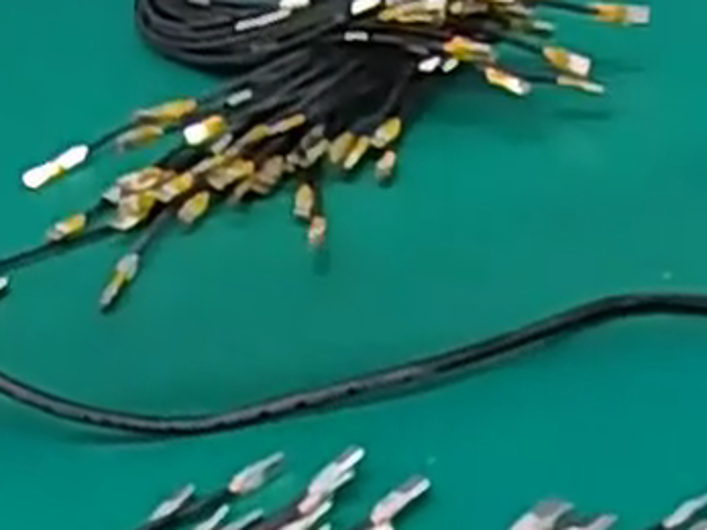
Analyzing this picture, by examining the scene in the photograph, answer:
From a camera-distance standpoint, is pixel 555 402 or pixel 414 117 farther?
pixel 414 117

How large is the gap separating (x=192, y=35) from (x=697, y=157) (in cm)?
31.2

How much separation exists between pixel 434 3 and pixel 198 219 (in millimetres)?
171

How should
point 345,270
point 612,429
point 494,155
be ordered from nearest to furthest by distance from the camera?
point 612,429 < point 345,270 < point 494,155

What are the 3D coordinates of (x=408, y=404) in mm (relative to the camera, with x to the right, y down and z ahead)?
(21, 52, 576)

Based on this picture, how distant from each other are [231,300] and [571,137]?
0.658 feet

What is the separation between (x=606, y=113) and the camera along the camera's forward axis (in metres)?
0.778

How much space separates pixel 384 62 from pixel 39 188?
19.5 centimetres

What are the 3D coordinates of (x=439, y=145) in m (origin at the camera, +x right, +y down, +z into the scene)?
(0.042, -0.059, 0.761)

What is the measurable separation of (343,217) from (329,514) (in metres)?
0.212

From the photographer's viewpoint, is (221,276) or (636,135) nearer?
(221,276)

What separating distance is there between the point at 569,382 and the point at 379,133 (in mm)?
237

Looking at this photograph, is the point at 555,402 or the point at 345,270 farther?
the point at 345,270

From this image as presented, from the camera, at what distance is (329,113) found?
79.1 cm

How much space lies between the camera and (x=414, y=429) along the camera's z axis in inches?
22.25

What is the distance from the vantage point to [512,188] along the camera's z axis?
0.731 m

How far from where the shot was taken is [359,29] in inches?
31.88

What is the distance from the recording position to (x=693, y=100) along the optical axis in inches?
30.60

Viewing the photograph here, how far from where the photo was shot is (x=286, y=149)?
76.7 centimetres

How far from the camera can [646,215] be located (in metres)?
0.714

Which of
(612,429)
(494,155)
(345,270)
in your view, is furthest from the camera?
(494,155)

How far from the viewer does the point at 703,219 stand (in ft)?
2.338

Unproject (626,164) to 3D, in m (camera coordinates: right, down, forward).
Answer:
(0.132, -0.049, 0.746)
